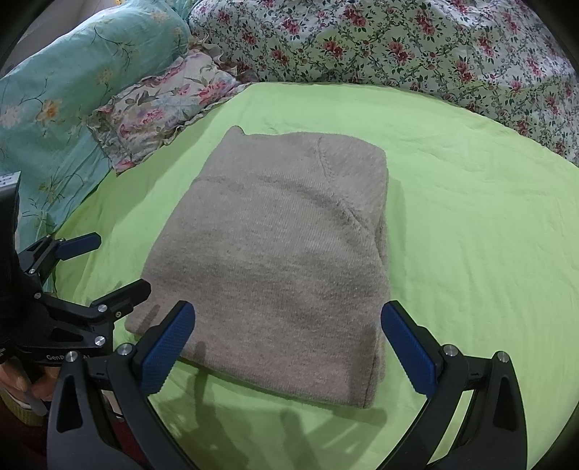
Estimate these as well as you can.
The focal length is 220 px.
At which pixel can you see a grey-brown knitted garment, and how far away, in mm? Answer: (282, 260), 165 millimeters
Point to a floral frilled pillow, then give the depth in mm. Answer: (162, 109), 427 millimeters
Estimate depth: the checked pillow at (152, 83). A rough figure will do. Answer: no checked pillow in this image
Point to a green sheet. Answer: (478, 224)
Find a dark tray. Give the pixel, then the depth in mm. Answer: not visible
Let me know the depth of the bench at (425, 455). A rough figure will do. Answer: can't see any bench
